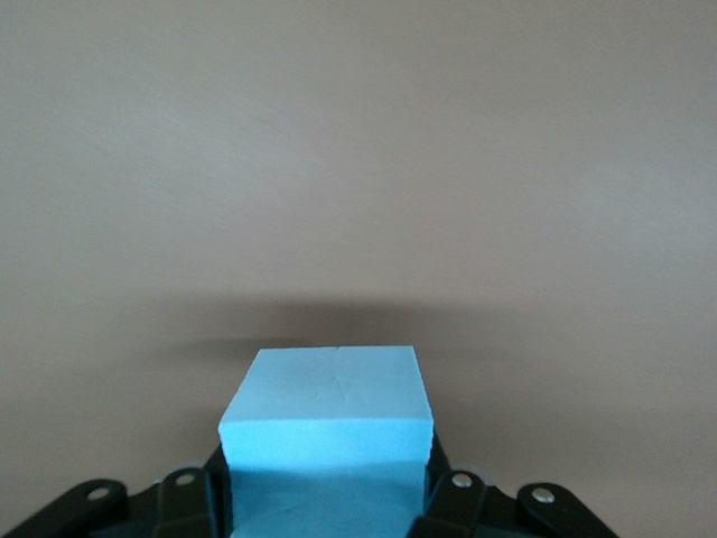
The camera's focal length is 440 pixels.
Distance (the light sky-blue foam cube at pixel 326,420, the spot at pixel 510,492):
180 millimetres.
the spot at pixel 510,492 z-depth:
247 millimetres.
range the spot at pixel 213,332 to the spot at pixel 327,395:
99 millimetres.
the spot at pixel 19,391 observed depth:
198 millimetres.
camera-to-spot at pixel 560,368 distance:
247 millimetres.
